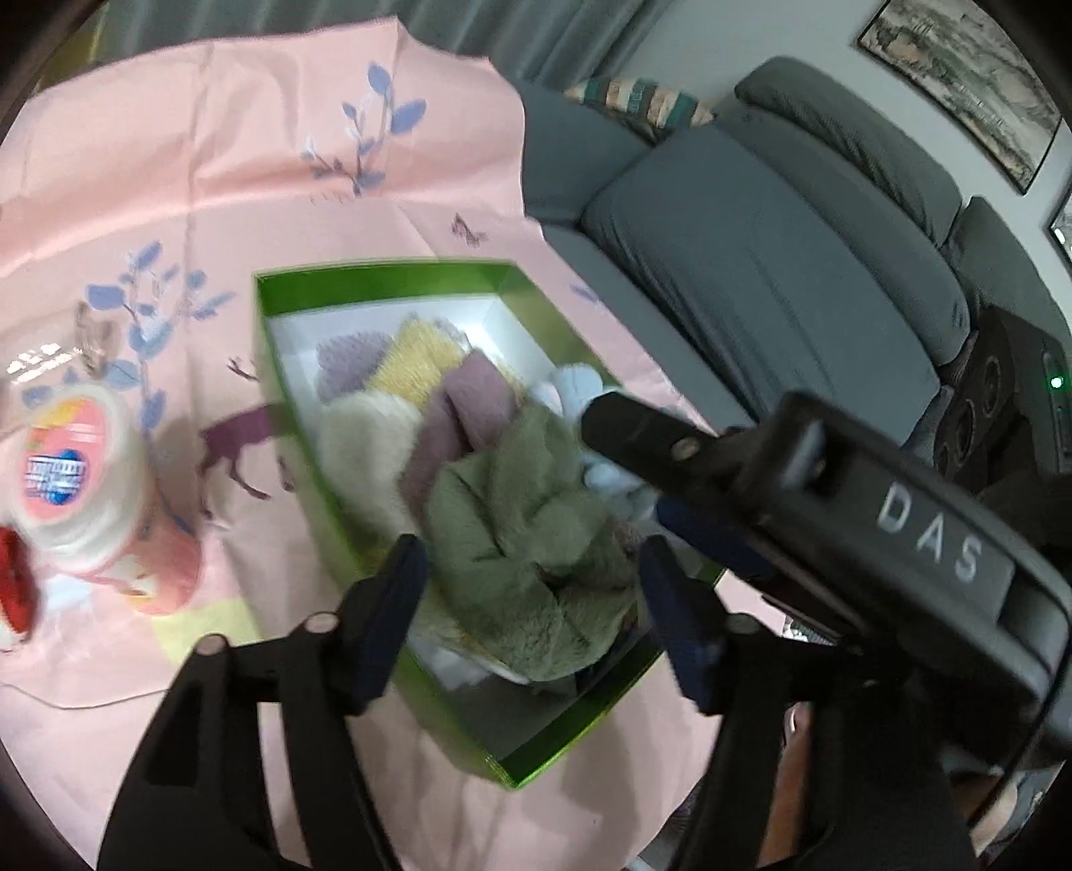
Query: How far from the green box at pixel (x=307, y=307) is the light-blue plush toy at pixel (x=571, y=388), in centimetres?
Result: Around 17cm.
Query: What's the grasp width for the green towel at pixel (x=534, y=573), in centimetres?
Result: Around 7cm.
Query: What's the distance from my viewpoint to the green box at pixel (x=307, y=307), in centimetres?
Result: Around 22cm.
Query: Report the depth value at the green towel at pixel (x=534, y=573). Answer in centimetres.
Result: Around 15cm.
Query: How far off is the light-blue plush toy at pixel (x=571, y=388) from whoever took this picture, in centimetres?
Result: Around 21cm.
